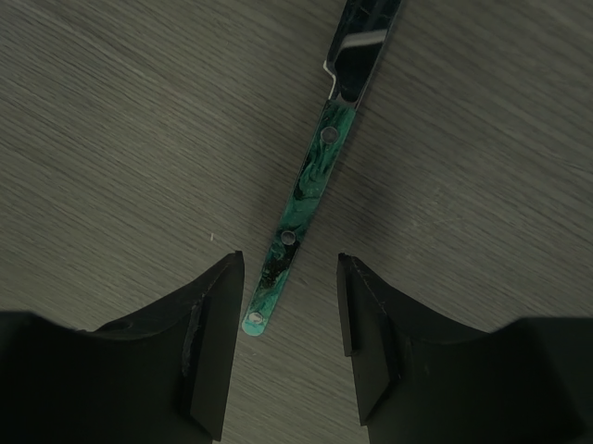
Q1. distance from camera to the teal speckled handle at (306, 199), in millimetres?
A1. Depth: 146 mm.

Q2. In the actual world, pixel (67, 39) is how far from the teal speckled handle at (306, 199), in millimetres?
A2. 116 mm or so.

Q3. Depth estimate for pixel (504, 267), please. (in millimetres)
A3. The camera is 153 mm from pixel (504, 267).

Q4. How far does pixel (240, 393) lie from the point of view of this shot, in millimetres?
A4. 205 mm or so.

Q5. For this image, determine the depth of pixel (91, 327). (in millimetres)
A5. 204 mm or so.

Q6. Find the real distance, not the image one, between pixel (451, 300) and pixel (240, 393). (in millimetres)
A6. About 127 mm.

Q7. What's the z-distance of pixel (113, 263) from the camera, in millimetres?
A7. Estimated at 184 mm.

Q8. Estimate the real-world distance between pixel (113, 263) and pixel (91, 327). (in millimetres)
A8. Just about 49 mm.

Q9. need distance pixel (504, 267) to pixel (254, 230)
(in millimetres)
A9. Around 109 mm.

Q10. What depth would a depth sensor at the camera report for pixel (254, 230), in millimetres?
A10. Pixel (254, 230) sits about 164 mm away.

